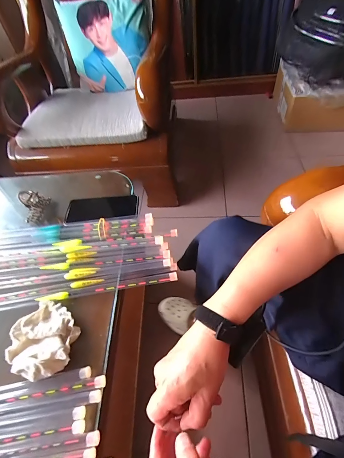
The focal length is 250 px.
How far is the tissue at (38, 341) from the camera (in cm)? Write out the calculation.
Edge pixels: (59, 303), (28, 380)
Physical size ≈ 13.3 cm
Size in the image = sqrt((59 - 28)^2 + (380 - 303)^2) = 83 px
Depth = focal length * physical size / size in the image = 250 * 13.3 / 83 = 40.1 cm
